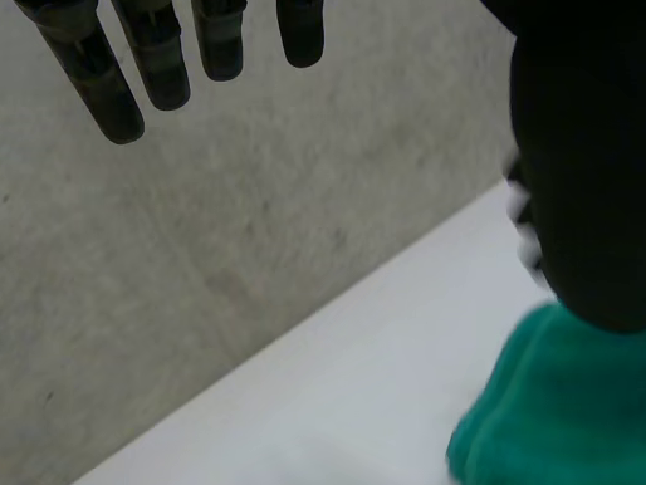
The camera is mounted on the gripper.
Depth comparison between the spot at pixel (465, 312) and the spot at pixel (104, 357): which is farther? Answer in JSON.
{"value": "spot at pixel (104, 357)"}
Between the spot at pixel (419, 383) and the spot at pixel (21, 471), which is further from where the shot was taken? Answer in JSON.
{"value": "spot at pixel (21, 471)"}
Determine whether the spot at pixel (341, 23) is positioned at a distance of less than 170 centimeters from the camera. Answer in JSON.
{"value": true}
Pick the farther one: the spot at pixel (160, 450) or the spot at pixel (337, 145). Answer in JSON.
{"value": "spot at pixel (337, 145)"}
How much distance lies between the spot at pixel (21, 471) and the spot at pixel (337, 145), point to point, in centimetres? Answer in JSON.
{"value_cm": 57.7}
